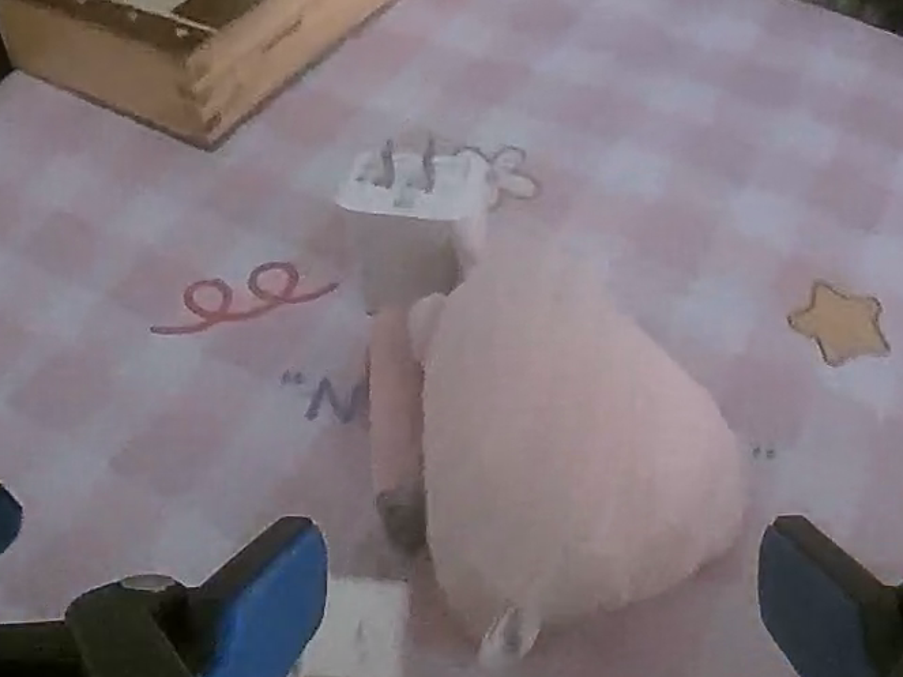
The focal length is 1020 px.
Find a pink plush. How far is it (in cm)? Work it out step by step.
Position in the image: (582, 466)
Edges: (426, 513), (671, 361)
Size in pixels = sqrt((671 - 426)**2 + (513 - 361)**2) = 288 px
Real size ~ 7.0 cm
Depth = focal length * real size / size in pixels = 1020 * 7.0 / 288 = 24.8 cm
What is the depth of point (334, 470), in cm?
30.1
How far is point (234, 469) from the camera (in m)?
0.301
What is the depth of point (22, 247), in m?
0.363
